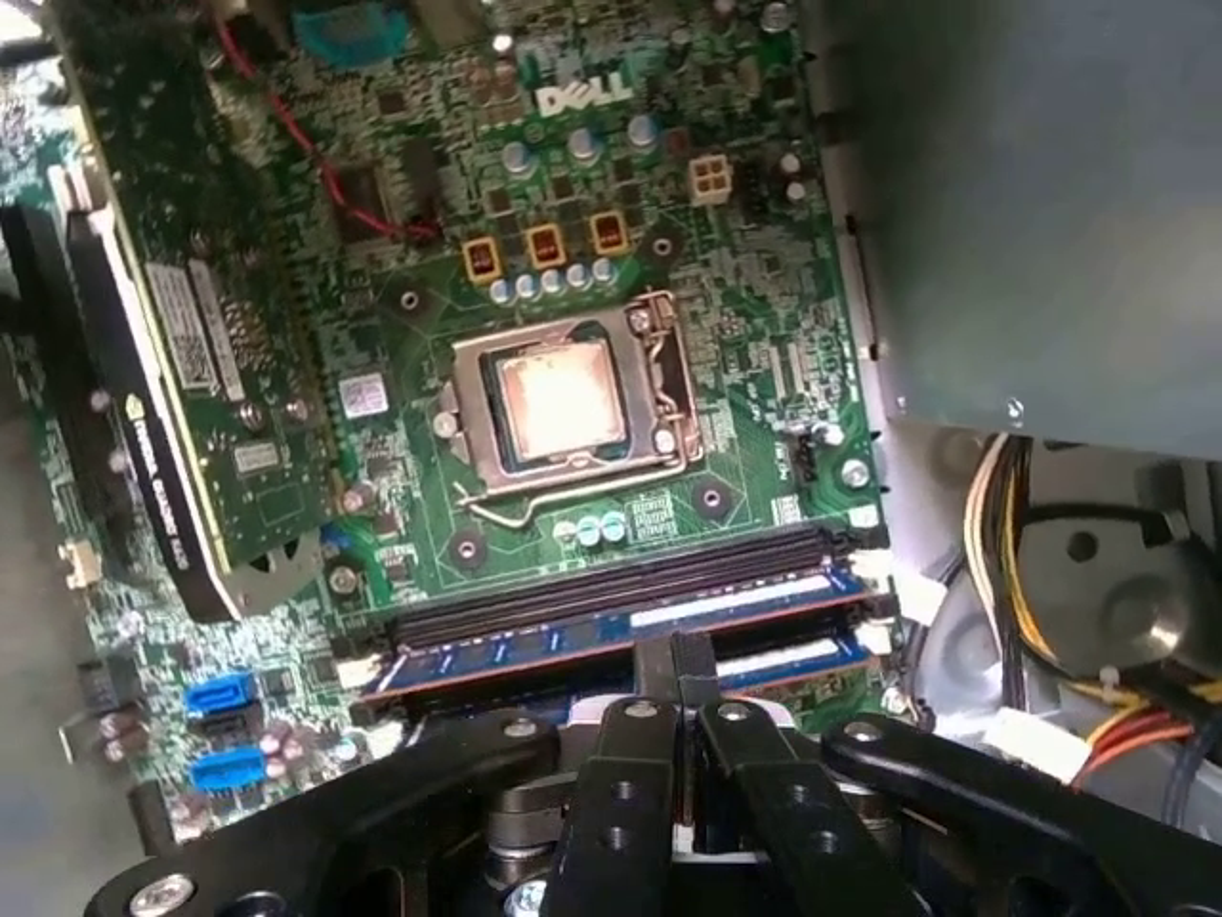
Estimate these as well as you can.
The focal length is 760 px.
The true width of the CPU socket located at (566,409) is 52 millimetres.
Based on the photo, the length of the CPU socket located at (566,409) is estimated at 73 millimetres.
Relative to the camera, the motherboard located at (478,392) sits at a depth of 219 millimetres.
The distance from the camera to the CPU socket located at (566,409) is 219 millimetres.
